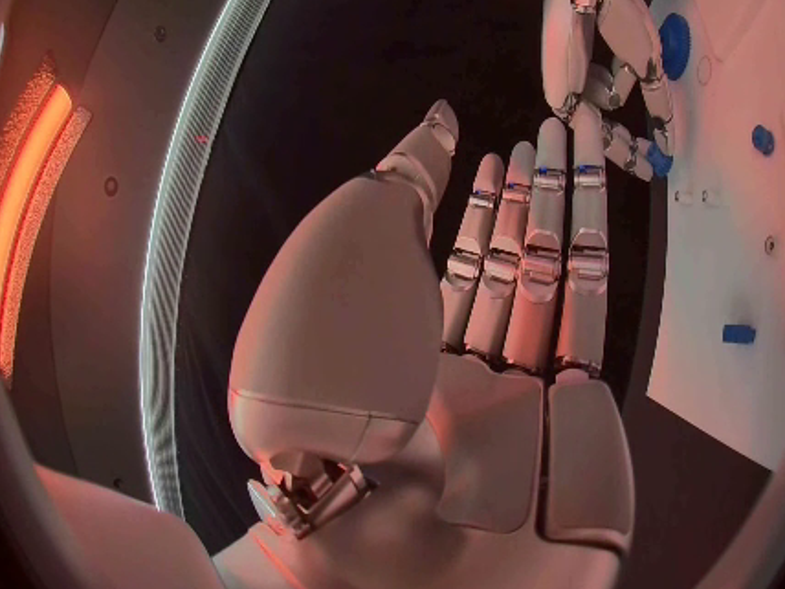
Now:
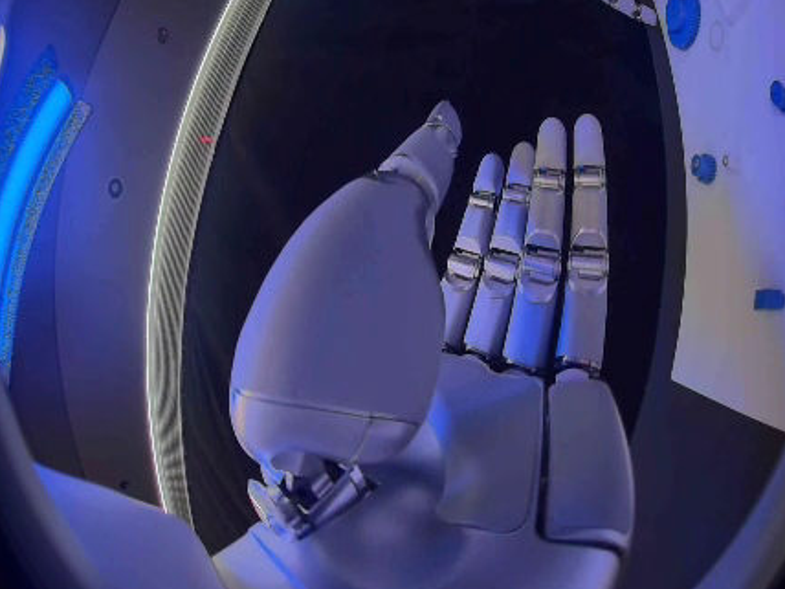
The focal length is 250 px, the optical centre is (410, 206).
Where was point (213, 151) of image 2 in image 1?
[209, 150]
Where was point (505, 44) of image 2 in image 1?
[499, 57]
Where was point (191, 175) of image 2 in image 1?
[187, 174]
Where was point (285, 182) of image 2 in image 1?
[281, 185]
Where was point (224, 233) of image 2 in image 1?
[220, 233]
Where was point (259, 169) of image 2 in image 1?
[255, 171]
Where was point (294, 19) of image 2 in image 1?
[292, 21]
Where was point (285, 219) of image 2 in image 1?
[280, 221]
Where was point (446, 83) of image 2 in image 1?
[441, 93]
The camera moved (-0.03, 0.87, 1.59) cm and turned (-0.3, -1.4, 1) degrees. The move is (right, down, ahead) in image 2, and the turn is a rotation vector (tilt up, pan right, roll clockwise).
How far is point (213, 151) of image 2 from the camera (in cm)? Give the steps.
Match in image 1: (209, 150)
Lens distortion: too large to triangulate
Depth by eye ≈ 95.9 cm
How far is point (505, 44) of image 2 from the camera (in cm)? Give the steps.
Match in image 1: (499, 57)
Lens distortion: too large to triangulate
Depth by eye ≈ 48.7 cm
